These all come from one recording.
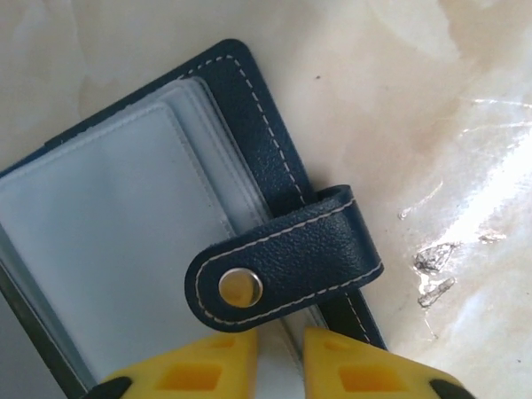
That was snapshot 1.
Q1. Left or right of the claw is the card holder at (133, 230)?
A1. Left.

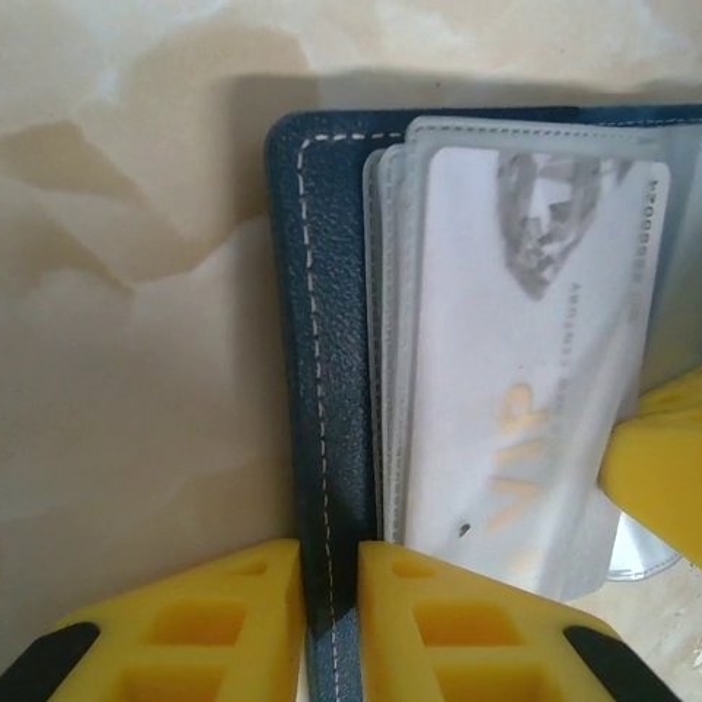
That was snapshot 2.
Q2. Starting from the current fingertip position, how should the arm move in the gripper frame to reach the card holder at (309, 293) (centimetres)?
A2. 0.3 centimetres left / 4.7 centimetres up / 0.0 centimetres forward.

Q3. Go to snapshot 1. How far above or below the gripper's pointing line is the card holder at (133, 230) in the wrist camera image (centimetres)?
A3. 2.7 centimetres up.

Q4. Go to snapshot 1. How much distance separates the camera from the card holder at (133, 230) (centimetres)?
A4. Around 9.4 centimetres.

